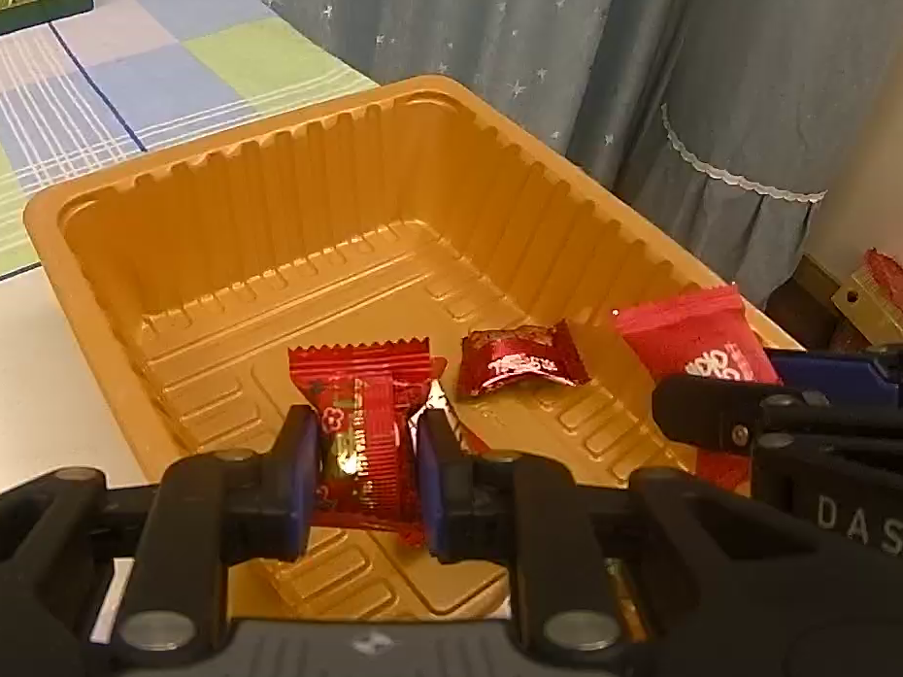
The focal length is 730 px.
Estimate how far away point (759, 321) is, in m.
0.243
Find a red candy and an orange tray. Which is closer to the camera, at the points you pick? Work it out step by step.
Red candy: pixel (495, 358), depth ≈ 28.8 cm
Orange tray: pixel (398, 209), depth ≈ 36.5 cm
Compare the depths: 28.8 < 36.5
Closer to the camera: red candy
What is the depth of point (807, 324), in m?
1.380
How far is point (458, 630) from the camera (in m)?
0.061
